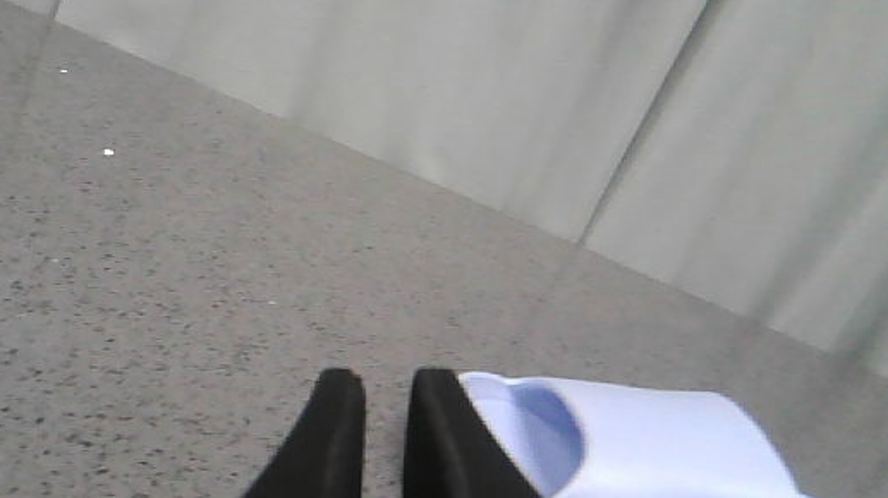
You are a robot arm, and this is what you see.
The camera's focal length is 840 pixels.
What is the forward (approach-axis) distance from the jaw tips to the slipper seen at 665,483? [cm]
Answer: Estimated 13.7cm.
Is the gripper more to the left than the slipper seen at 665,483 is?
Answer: Yes
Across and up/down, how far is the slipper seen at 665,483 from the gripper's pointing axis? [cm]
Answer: It's 9.5cm to the right and 12.3cm down in the gripper's frame.
